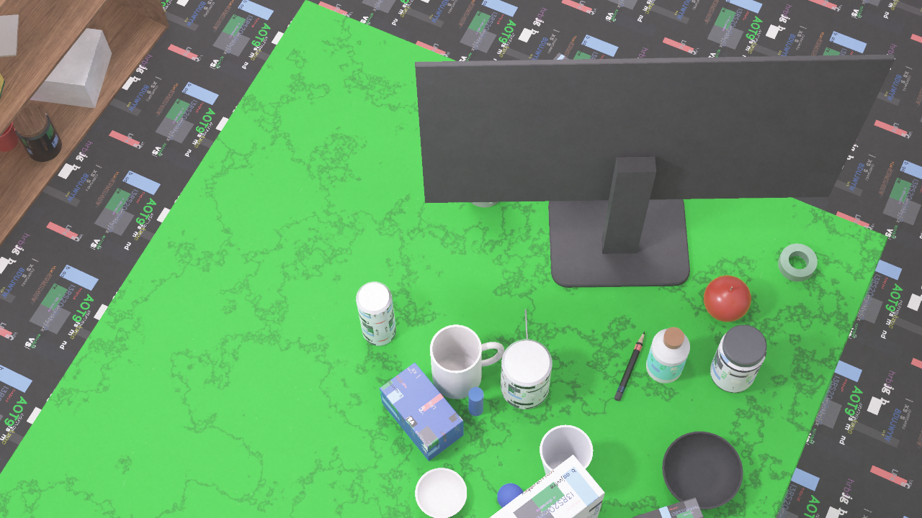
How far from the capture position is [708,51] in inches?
132.57

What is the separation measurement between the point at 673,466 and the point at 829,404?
99.0 cm

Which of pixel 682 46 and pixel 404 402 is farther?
pixel 682 46

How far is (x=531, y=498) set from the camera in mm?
1864

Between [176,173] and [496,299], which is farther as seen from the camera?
[176,173]

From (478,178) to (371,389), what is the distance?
14.57 inches

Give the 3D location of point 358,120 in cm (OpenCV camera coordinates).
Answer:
(-17.2, -23.3, 238.2)

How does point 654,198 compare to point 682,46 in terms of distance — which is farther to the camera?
point 682,46

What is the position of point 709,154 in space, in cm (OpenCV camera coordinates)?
(35.5, -15.0, 202.6)

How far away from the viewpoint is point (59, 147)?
10.641 feet

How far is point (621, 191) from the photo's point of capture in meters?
2.07

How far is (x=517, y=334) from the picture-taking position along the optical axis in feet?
7.27

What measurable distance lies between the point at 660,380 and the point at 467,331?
31.3 centimetres

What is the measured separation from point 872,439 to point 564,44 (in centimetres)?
115.8

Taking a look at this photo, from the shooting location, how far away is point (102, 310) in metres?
3.10

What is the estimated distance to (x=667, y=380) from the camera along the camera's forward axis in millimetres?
2166

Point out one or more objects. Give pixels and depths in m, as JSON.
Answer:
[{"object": "cylinder", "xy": [475, 401], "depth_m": 2.099}, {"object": "bottle", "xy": [668, 355], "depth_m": 2.094}]

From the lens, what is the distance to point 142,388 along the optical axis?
2.18 m
